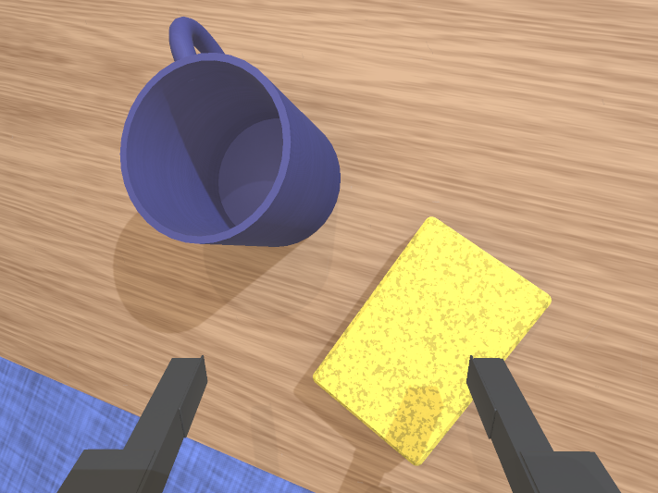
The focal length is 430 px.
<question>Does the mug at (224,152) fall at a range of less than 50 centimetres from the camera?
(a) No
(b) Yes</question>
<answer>(b) Yes</answer>
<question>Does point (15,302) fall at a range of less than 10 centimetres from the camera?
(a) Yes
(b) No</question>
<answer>(b) No</answer>
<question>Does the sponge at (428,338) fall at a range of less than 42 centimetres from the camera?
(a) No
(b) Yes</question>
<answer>(b) Yes</answer>
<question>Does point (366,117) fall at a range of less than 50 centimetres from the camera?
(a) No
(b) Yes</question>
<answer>(b) Yes</answer>
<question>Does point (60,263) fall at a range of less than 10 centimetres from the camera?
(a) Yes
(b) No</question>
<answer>(b) No</answer>
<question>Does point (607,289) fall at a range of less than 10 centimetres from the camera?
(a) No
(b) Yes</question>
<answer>(a) No</answer>
